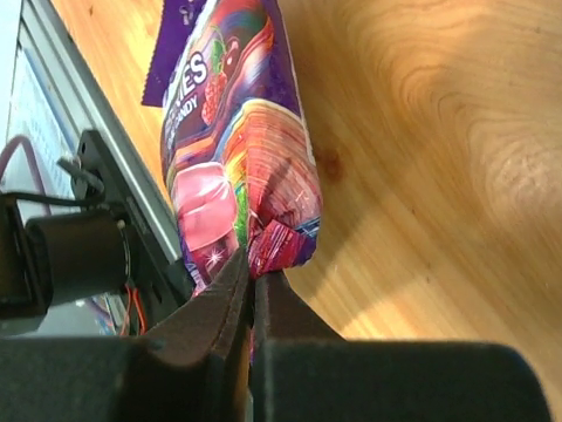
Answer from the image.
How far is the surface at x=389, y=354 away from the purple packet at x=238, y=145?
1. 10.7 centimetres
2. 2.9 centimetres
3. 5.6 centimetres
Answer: 1
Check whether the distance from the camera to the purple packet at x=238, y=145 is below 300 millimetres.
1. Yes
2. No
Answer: 1
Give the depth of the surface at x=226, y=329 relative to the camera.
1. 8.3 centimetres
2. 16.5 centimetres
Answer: 1
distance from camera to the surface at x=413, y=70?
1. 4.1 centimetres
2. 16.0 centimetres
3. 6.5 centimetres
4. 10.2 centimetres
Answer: 2
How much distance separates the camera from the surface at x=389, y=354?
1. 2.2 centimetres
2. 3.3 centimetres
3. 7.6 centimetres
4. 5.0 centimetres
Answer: 2
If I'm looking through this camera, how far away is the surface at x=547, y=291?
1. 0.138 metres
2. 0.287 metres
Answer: 1
